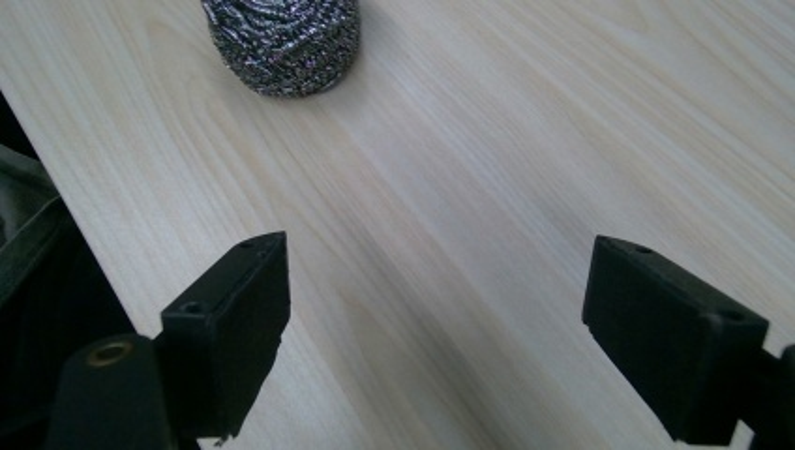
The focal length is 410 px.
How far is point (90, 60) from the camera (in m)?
0.180
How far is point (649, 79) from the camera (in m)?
0.169
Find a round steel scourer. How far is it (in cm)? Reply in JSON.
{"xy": [285, 42], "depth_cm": 14.2}
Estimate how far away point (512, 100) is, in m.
0.169
